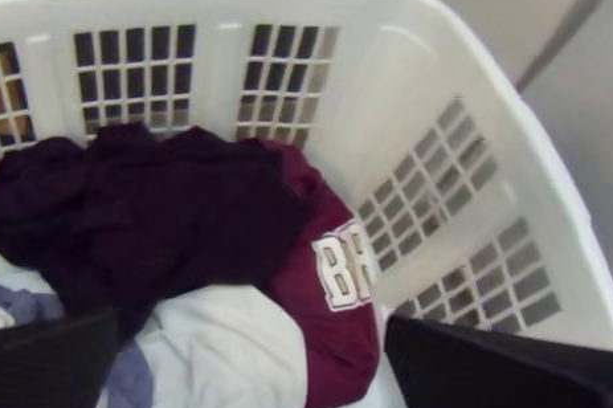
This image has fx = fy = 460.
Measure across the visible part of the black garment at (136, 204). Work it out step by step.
Actual span ≈ 16.1 cm
Endpoints: (105, 128), (174, 296)
Span in the image = sqrt((174 - 105)^2 + (296 - 128)^2) = 182 px
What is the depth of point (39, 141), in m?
0.385
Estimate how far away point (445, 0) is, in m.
0.623
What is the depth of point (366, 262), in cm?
47.9
